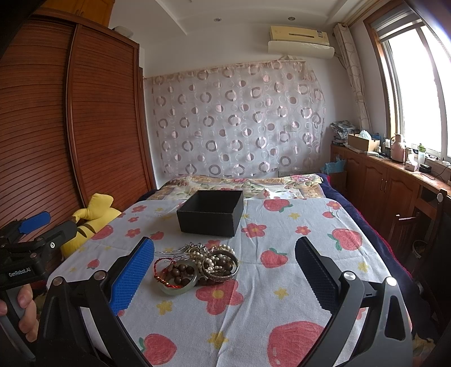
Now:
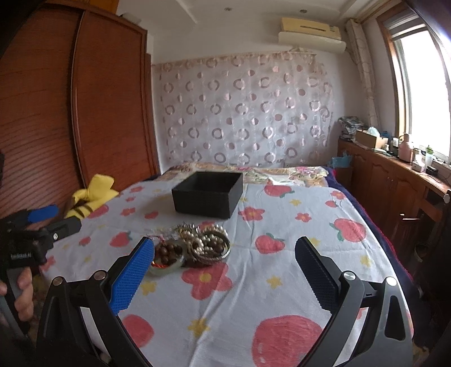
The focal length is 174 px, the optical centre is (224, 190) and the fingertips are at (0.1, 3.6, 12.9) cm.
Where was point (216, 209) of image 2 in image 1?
[221, 229]
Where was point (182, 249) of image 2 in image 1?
[193, 269]
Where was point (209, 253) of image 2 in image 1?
[220, 272]
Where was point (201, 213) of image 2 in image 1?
[206, 232]
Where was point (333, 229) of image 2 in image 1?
[332, 239]
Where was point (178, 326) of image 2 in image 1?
[198, 340]
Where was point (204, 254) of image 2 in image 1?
[215, 272]
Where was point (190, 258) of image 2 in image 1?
[202, 277]
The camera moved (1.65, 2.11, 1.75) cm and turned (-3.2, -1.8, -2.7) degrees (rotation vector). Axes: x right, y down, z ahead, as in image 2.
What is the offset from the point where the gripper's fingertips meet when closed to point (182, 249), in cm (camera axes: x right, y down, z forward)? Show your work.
Match in image 1: (193, 269)
Lens distortion: small
Without the rotation = (193, 269) rotated by (3.2, 1.8, 2.7) degrees = (196, 256)
Shift in x = 196 - 182 = 14 px
Pixels from centre = 196 - 224 = -28 px
Depth = (focal length * move right - pixels from centre * move ahead) / shift = (174 * 1.65 - (-28) * 1.75) / 14 = (287.1 - (-49)) / 14 = 336.1 / 14 = 24.0 cm
Right of the camera: about -6.3 cm
Down from the camera: about 8.7 cm
Offset = (right, down, depth) - fingertips = (-6.3, 8.7, 24.0) - (0.1, 3.6, 12.9) = (-6.4, 5.1, 11.1) cm
Between the fingers? no
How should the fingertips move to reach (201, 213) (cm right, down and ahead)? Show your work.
Match in image 1: (206, 232)
Lens distortion: small
Without the rotation = (206, 232) rotated by (3.2, 1.8, 2.7) degrees = (210, 221)
Shift in x = 210 - 201 = 9 px, too small to triangulate
Depth by eye: about 35.7 cm
Right of the camera: about -4.9 cm
Down from the camera: about 4.7 cm
Offset = (right, down, depth) - fingertips = (-4.9, 4.7, 35.7) - (0.1, 3.6, 12.9) = (-5.0, 1.1, 22.8) cm
Between the fingers? no
